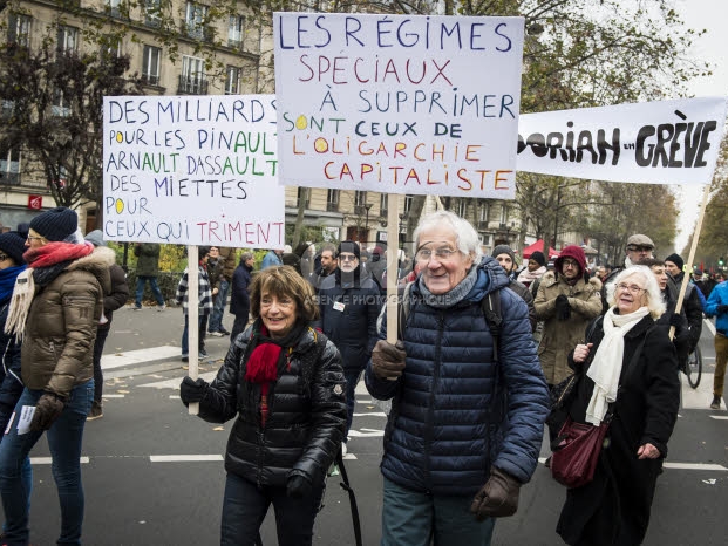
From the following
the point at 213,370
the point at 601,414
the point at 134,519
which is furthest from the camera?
the point at 213,370

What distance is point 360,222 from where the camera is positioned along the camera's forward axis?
168 ft

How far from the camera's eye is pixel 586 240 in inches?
2007

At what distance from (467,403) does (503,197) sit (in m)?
0.89

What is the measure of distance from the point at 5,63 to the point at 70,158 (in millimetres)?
4682

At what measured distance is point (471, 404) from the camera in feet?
9.62

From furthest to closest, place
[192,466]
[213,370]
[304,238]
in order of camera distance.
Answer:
[304,238] > [213,370] > [192,466]

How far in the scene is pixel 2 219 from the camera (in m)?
38.1

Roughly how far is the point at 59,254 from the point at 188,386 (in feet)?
3.92

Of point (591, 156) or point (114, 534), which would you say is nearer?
point (114, 534)

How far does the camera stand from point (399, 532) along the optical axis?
3.00 metres

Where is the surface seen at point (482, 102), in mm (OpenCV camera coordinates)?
(499, -719, 3204)

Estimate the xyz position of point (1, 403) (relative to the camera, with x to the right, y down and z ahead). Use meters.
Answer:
(-1.87, 0.68, 3.97)

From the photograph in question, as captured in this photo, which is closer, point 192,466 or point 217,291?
point 192,466

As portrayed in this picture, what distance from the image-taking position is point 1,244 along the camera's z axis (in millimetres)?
4249

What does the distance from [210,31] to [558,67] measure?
8256mm

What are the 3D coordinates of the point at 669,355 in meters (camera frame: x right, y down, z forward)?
(1.63, 0.44, 4.03)

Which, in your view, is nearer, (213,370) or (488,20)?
(488,20)

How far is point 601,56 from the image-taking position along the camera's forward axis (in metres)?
18.4

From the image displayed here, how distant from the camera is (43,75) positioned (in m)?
25.2

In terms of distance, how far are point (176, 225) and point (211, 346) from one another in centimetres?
943

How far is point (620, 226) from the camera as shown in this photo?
214 feet

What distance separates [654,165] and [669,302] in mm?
1204
